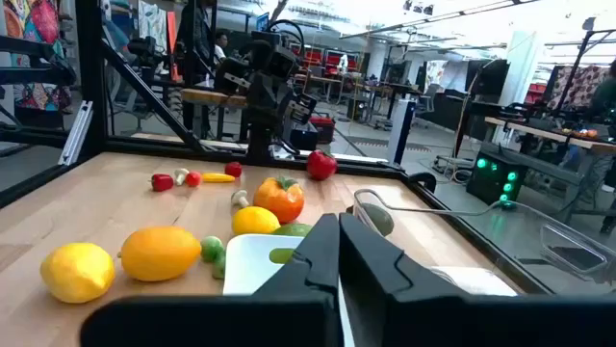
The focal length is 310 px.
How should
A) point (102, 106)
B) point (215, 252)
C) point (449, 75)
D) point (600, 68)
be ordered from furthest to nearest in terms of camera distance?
point (449, 75), point (600, 68), point (102, 106), point (215, 252)

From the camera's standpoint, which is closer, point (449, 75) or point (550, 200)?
point (550, 200)

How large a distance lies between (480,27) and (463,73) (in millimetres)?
1101

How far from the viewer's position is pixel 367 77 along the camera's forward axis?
5212mm

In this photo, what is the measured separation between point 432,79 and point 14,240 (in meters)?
5.454

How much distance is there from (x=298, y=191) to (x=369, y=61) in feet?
17.217

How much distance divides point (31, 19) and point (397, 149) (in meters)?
4.144

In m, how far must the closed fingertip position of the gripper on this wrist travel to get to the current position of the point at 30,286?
0.381

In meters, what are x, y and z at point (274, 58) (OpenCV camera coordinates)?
(-0.061, -0.218, 0.584)

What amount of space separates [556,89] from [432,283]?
4.249m

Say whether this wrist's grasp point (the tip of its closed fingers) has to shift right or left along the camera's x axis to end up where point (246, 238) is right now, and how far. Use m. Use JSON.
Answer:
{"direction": "left", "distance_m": 0.071}

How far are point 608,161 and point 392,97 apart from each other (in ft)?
8.975

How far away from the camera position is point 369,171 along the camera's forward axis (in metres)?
0.887

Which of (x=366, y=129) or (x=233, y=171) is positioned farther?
(x=366, y=129)

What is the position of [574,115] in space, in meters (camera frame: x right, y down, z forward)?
(2.570, -0.572, 2.973)

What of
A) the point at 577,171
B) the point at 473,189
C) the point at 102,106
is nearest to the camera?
the point at 102,106

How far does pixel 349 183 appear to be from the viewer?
788 millimetres

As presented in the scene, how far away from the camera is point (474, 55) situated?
520.3cm

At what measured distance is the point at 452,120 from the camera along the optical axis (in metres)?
4.152

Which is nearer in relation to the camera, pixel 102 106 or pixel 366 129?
pixel 102 106

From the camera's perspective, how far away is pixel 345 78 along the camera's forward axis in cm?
504.7

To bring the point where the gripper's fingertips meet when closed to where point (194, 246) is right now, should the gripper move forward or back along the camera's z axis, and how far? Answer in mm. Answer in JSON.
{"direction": "forward", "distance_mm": 257}

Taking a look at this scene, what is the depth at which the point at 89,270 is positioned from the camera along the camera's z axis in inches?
12.04

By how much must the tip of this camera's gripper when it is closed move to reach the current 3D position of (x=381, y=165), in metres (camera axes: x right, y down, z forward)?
(0.214, -0.047, 0.838)

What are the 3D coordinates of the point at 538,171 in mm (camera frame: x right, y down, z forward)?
(2656, -41, 3550)

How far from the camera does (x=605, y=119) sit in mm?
2816

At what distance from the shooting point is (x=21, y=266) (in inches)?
13.69
